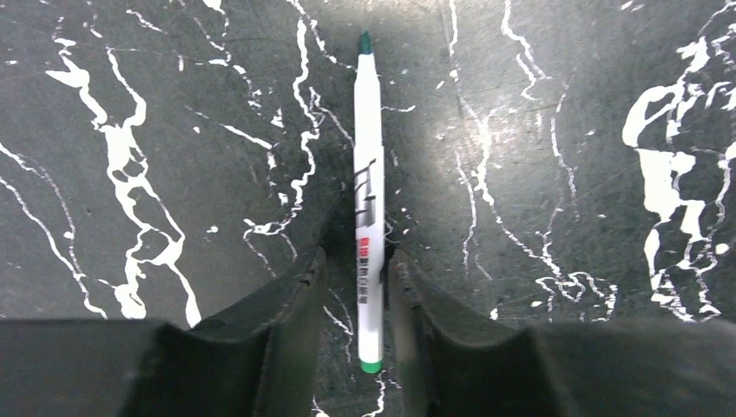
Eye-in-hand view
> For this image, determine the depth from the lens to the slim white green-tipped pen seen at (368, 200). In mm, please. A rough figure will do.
Around 133 millimeters.
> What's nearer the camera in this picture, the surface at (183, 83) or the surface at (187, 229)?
The surface at (183, 83).
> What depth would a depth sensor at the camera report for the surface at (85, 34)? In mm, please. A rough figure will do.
Around 121 millimeters.
